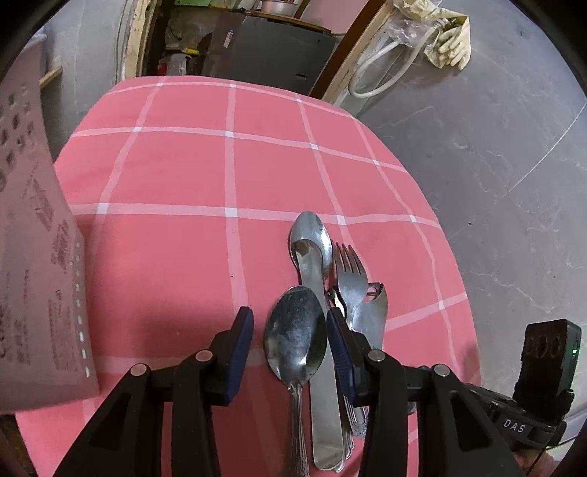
Comparing the large spoon at (310, 238) and the small spoon at (295, 330), the smaller distance from the camera belongs to the small spoon.
Measured from the camera, pixel (383, 289) is 17.5 centimetres away.
The peeler at (374, 305) sits 16.3 centimetres from the camera.
In this photo, of pixel (194, 89) and the fork at (348, 271), the one closer to the camera is the fork at (348, 271).
Seen from the camera, the pink checked tablecloth at (176, 165) lies at a depth of 16.6 centimetres.
